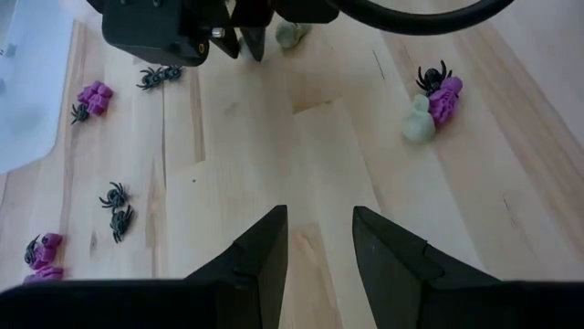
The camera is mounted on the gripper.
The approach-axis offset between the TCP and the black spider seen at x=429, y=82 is 4.8 in.
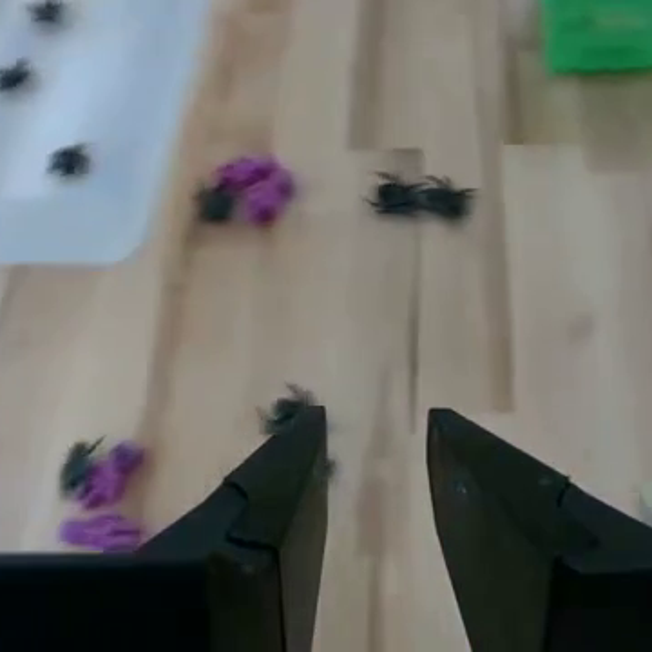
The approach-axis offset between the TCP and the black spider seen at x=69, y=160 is 10.9 in.
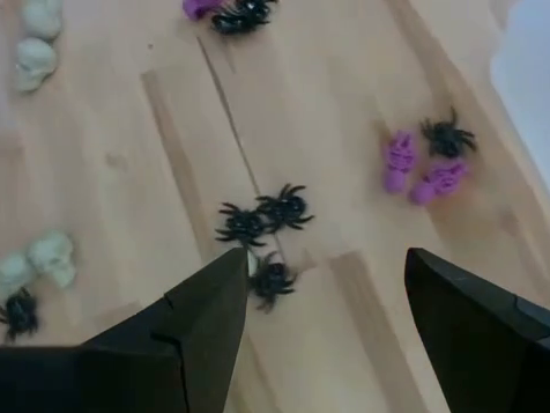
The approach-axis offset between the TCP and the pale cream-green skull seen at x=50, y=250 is 3.7 in.
